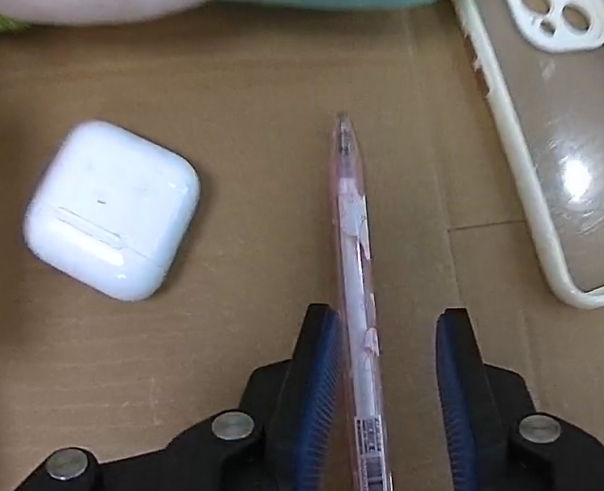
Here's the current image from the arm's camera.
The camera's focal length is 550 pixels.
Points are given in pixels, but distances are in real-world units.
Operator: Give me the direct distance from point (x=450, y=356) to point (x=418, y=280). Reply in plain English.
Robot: The direct distance between point (x=450, y=356) and point (x=418, y=280) works out to 6.9 cm.
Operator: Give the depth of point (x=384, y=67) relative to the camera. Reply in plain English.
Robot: Relative to the camera, point (x=384, y=67) sits at a depth of 18.3 cm.
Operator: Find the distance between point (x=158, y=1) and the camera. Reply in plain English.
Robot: The distance between the camera and point (x=158, y=1) comes out to 14.6 cm.
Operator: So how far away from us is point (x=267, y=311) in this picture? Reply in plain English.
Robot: The camera sees point (x=267, y=311) at a depth of 16.4 cm.
